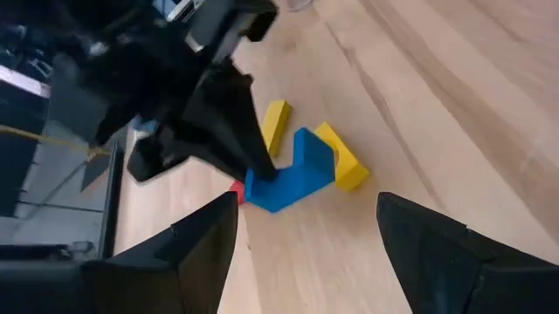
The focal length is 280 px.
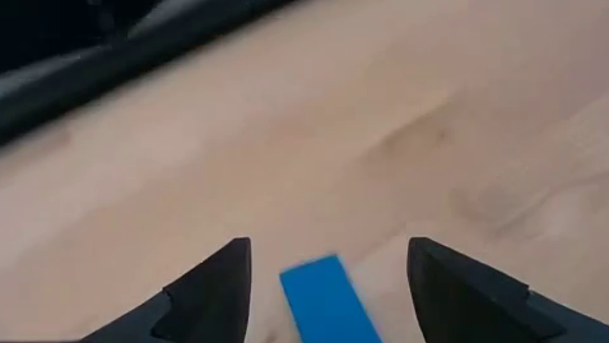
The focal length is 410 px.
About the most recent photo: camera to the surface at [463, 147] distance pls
~23.3 cm

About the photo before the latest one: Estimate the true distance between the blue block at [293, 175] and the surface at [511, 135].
~16.4 cm

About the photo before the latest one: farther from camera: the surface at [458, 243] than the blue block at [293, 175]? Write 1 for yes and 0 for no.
0

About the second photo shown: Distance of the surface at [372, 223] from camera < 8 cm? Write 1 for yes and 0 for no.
0

